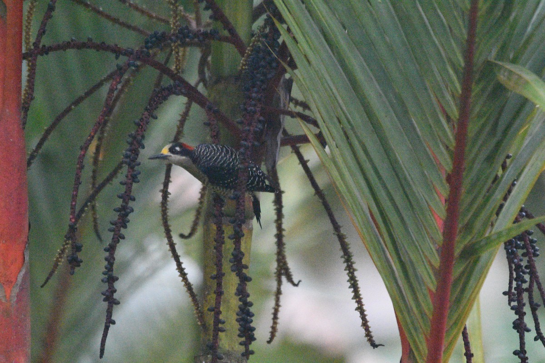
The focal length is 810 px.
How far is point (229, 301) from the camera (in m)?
1.012
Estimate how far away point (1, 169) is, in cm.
87.4
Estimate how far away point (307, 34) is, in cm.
81.7
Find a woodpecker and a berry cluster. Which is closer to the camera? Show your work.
Woodpecker: pixel (217, 169), depth ≈ 96.1 cm
Berry cluster: pixel (126, 200), depth ≈ 80.4 cm
Depths: 80.4 < 96.1
Closer: berry cluster
